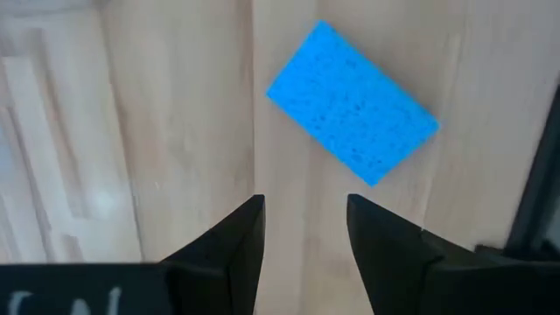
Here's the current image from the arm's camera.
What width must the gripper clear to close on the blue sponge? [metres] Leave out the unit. 0.062
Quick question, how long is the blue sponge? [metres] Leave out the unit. 0.103
